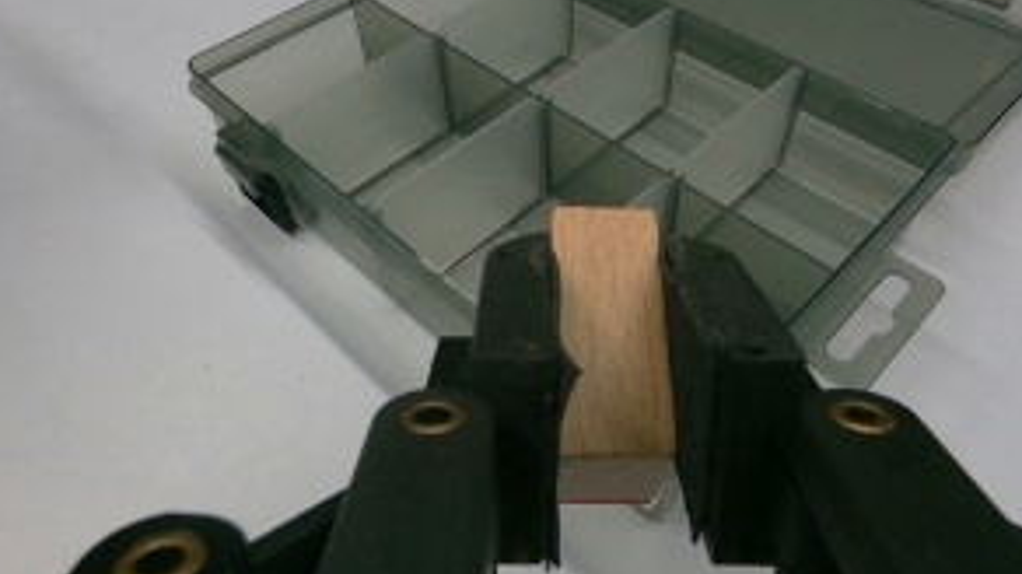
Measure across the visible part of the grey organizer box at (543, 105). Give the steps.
Physical size ≈ 23.2 cm
Endpoints: (190, 63), (965, 157)
Apparent size = √((965 − 190)² + (157 − 63)²) = 781 px
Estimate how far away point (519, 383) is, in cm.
6.2
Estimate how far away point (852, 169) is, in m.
0.256
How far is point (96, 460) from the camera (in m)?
0.196
